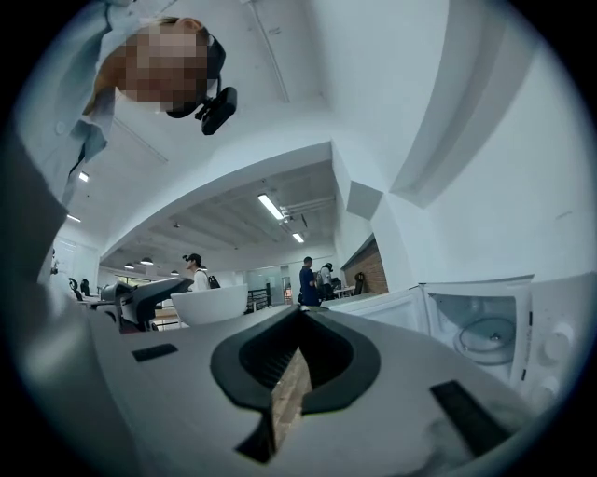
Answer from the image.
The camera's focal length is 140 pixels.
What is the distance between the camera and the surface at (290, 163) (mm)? 1179 mm
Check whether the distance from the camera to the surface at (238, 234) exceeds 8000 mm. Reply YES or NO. NO
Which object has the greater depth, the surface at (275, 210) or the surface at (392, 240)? the surface at (275, 210)
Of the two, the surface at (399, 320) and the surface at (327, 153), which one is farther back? the surface at (327, 153)
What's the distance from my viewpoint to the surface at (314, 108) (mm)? 1177 mm
